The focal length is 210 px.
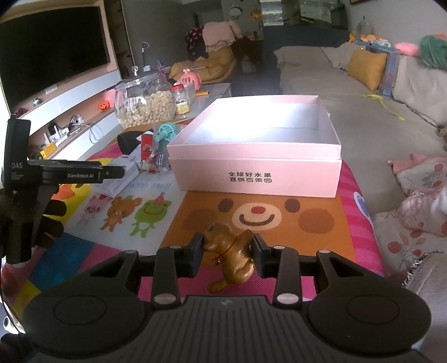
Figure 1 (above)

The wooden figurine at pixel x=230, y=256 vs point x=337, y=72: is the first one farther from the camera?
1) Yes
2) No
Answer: 2
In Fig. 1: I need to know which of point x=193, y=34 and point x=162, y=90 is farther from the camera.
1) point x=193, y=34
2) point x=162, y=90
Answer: 1
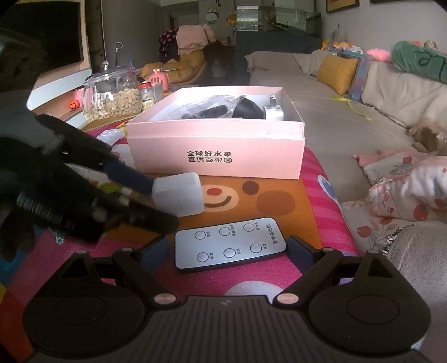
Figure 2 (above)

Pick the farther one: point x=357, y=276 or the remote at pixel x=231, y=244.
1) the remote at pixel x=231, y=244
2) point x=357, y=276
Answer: 1
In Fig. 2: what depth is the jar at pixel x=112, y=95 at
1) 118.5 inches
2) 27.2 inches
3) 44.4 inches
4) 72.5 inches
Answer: 2
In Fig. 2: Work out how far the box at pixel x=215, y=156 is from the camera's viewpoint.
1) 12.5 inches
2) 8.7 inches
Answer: 2
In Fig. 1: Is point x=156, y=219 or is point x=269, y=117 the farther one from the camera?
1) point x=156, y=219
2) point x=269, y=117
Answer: 2
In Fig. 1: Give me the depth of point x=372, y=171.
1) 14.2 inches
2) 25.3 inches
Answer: 1
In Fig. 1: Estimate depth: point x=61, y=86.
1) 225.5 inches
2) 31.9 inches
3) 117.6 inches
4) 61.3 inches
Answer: 4
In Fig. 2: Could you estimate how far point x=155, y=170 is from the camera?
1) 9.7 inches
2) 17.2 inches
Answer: 1
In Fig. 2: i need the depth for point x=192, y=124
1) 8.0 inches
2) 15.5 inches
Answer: 1
